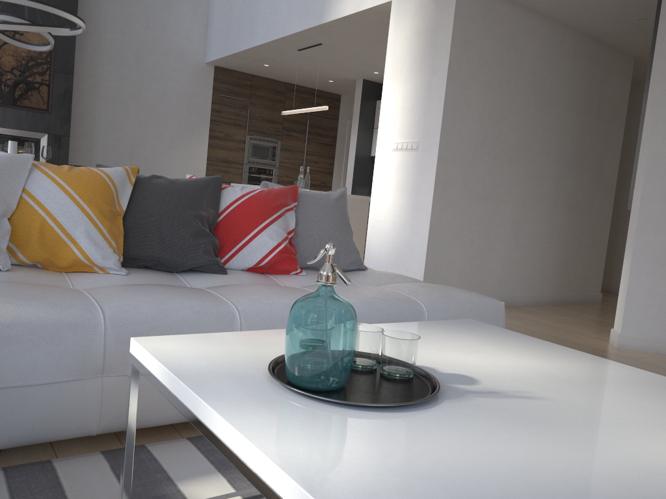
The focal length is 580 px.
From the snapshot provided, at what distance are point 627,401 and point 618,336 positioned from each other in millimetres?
2954

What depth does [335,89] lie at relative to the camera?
29.9 ft

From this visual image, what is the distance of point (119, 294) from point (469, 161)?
3412 millimetres

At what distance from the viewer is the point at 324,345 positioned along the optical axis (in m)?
0.99

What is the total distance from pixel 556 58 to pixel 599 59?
0.67m

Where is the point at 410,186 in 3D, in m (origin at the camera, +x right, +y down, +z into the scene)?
(0.62, -0.51, 4.62)

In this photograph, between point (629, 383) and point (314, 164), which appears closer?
point (629, 383)

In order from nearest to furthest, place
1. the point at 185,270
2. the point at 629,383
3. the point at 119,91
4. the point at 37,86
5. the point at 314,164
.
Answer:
the point at 629,383 → the point at 185,270 → the point at 37,86 → the point at 119,91 → the point at 314,164

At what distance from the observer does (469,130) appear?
4.54m

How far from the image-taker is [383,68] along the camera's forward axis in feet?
24.2

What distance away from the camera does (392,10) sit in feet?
16.0

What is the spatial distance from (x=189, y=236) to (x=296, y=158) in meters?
7.05

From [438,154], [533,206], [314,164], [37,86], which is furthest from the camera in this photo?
[314,164]

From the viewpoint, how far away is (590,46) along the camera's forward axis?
530 centimetres

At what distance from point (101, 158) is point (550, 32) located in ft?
18.3

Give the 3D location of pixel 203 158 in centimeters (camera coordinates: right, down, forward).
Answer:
(-187, -132, 832)

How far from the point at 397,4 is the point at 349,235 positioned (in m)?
2.80

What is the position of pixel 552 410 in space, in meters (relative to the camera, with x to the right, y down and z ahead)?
(0.40, 0.29, 1.05)

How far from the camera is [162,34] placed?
778 centimetres

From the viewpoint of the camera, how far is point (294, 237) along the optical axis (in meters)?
2.73

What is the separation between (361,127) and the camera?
8.20 metres

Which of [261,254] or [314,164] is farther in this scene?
[314,164]

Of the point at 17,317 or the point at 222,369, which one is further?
the point at 17,317
